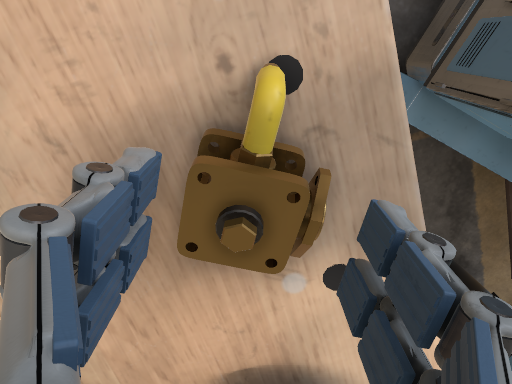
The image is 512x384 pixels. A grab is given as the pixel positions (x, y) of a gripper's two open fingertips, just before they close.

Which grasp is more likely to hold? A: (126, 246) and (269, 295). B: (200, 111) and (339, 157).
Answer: B

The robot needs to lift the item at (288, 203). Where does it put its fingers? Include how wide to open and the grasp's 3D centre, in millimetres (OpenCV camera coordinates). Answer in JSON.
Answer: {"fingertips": [[171, 150], [328, 185]], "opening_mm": 75, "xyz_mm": [-2, -11, 181]}

